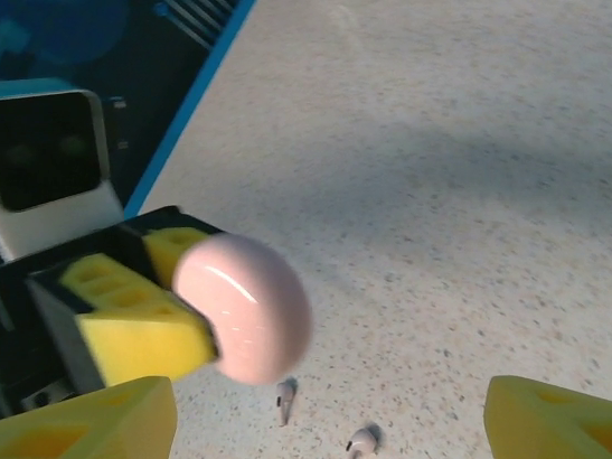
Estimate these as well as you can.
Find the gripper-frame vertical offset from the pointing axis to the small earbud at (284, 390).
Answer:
19.6 centimeters down.
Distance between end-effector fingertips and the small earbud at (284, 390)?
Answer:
About 27.8 centimeters.
